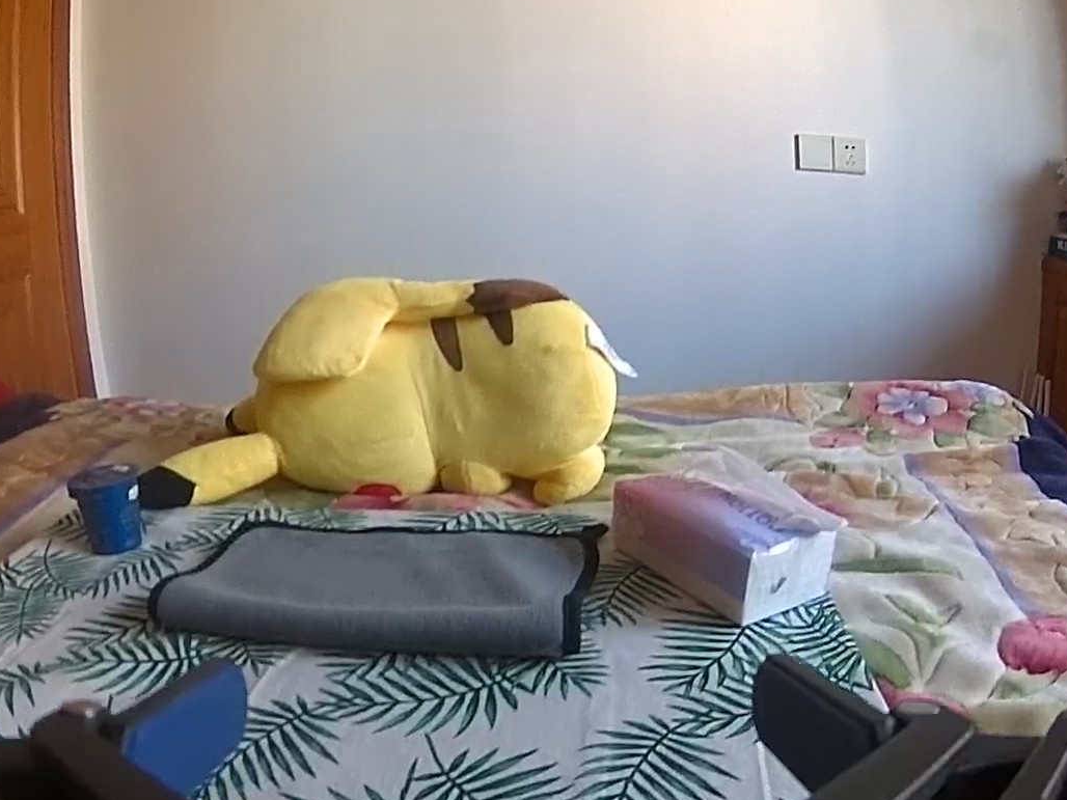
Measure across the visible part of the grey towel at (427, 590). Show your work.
True size: about 29.2 cm
Edge pixels: (157, 587), (585, 592)
Size in pixels = sqrt((585 - 157)^2 + (592 - 587)^2) = 428 px
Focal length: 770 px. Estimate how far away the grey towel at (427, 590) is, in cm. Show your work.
Depth = focal length * true size / size in pixels = 770 * 29.2 / 428 = 52.5 cm
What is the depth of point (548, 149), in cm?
161.4
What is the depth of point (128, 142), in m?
1.713
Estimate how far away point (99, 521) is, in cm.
59.3
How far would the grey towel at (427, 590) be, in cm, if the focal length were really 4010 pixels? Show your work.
Depth = focal length * true size / size in pixels = 4010 * 29.2 / 428 = 273.6 cm
